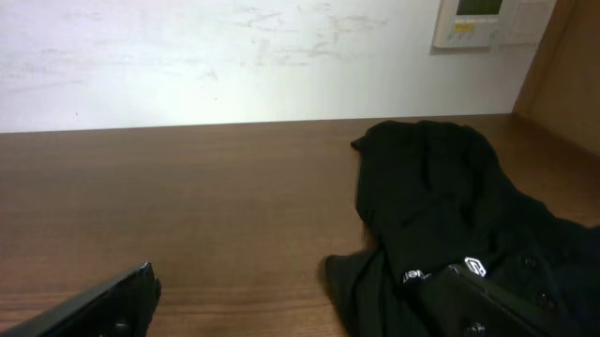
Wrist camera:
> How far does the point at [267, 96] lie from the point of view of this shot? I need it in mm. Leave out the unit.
597
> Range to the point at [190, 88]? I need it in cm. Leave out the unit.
57.2
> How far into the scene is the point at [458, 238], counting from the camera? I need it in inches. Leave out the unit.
12.4
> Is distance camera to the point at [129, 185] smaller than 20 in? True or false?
True
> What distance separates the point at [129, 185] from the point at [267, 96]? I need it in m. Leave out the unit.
0.296
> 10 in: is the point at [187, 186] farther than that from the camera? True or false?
True
